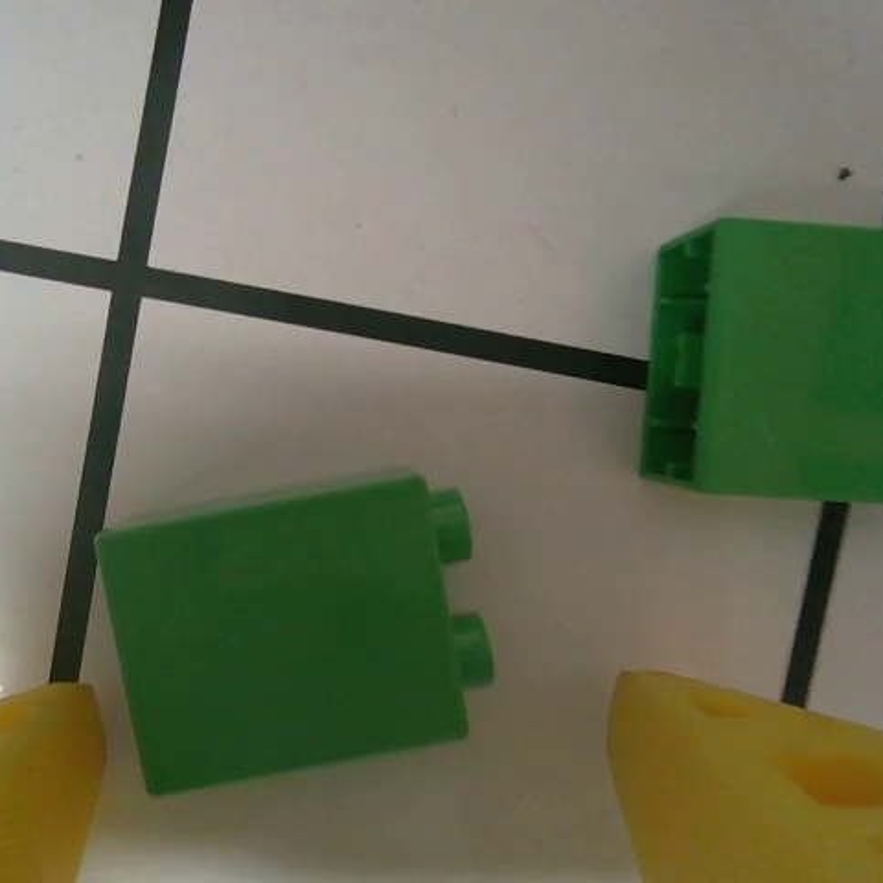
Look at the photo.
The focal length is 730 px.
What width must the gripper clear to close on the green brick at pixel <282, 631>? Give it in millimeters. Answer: 38 millimeters
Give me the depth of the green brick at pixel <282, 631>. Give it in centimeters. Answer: 8.3 centimeters
